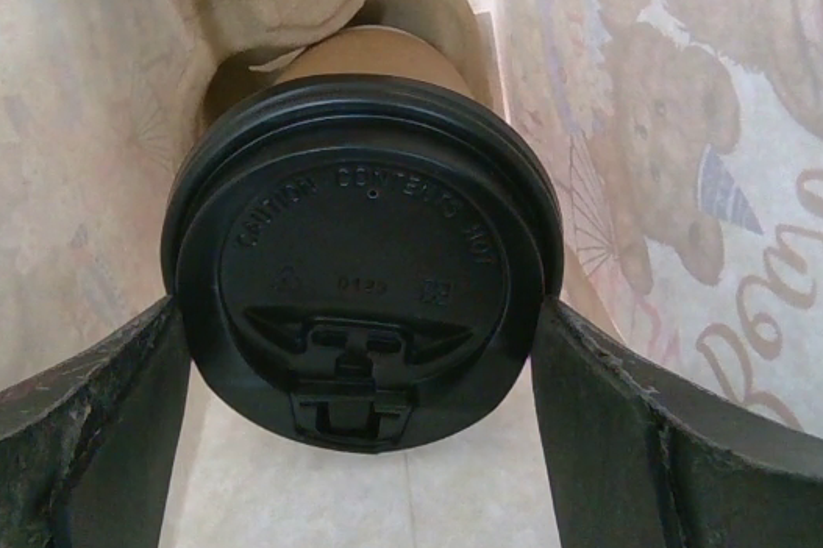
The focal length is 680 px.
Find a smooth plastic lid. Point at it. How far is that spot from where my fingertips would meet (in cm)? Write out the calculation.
Where the fingertips would meet: pixel (365, 313), depth ≈ 14.9 cm
Smooth plastic lid: pixel (361, 234), depth ≈ 13.1 cm
Forward = object depth − fingertip depth = 13.1 − 14.9 = -1.8 cm
Right of the fingertips ≈ 0.0 cm
Down from the fingertips ≈ -1.8 cm
Distance = √(forward² + right² + down²) = √((-1.8)² + 0.0² + (-1.8)²) = 2.5 cm
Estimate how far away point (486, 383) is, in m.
0.145
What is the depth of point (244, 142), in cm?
12.5
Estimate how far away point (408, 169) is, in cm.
12.2
